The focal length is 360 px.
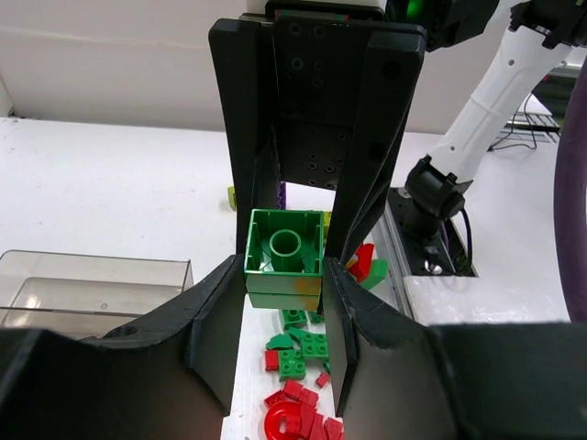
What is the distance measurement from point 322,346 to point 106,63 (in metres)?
0.652

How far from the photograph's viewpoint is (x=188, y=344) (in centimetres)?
7.1

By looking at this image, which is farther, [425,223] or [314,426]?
[425,223]

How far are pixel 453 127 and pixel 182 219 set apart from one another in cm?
43.1

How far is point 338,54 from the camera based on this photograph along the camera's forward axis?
14.7 centimetres

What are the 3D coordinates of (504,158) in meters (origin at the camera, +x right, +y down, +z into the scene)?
(0.491, -0.158, 0.837)

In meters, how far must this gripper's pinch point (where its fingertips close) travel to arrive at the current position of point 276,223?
0.021

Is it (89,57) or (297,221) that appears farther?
(89,57)

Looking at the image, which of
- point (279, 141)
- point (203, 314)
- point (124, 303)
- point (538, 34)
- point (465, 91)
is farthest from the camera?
point (465, 91)

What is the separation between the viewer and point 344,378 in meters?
0.073

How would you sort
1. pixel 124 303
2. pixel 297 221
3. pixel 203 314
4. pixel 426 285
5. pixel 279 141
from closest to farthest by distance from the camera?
pixel 203 314 → pixel 297 221 → pixel 279 141 → pixel 124 303 → pixel 426 285

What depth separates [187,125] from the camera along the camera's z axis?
0.787 meters

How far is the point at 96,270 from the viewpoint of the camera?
500 millimetres

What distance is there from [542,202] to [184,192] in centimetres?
72.2

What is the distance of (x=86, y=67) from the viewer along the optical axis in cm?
68.5

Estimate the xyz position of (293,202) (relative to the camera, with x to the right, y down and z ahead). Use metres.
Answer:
(-0.006, -0.041, 0.647)

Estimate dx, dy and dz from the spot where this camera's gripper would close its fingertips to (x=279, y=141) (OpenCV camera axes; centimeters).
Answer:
(-0.3, -6.1, 4.3)

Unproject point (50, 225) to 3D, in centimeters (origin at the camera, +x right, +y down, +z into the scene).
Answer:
(-37.3, 0.1, 54.0)

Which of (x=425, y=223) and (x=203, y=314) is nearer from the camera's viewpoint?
(x=203, y=314)

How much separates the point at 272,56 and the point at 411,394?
0.490 feet

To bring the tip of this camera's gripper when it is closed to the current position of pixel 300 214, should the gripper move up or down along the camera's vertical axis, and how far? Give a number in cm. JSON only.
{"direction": "up", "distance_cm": 2.1}

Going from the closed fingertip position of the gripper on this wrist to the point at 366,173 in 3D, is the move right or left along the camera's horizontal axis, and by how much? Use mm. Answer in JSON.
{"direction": "right", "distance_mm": 36}

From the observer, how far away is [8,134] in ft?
2.164

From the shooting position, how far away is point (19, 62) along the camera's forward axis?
2.212 feet

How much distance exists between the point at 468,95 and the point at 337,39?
757 millimetres

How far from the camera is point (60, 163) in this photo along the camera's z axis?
0.629 metres

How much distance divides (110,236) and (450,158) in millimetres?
513
